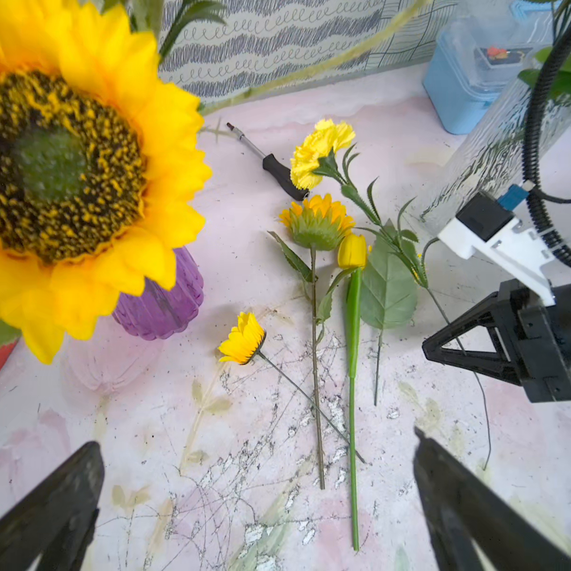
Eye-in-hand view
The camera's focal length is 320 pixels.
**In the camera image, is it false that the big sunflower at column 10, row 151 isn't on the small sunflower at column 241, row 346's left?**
Yes.

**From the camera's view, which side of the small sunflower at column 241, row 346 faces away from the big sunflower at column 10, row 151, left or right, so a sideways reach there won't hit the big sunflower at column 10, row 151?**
Right.

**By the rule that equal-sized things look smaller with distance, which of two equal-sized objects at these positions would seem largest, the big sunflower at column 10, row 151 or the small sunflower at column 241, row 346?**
The big sunflower.

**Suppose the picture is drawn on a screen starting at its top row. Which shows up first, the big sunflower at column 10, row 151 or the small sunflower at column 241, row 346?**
The big sunflower.

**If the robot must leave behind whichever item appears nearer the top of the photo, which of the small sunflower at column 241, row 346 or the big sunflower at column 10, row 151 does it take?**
The small sunflower.

